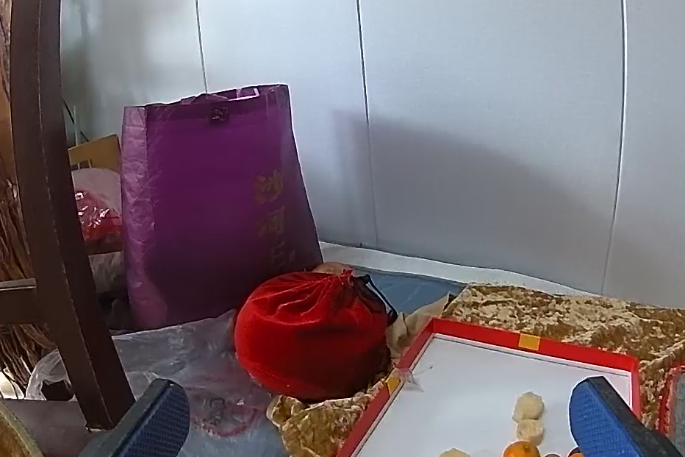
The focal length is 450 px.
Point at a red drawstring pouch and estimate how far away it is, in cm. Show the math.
Pixel: (313, 337)
Edge pixels: (233, 344), (388, 330)
Apparent size = √((388 - 233)² + (344 - 330)²) = 156 px
Physical size ≈ 17.3 cm
Depth = focal length × physical size / apparent size = 450 × 17.3 / 156 = 49.9 cm
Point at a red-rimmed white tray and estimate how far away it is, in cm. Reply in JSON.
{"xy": [475, 337], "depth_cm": 54.1}
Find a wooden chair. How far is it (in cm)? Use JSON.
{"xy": [26, 148], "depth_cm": 26.8}
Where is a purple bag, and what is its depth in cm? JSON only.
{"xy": [214, 199], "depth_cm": 48.7}
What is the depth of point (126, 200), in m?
0.487
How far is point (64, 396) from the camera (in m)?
0.439
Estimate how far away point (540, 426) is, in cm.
39.3
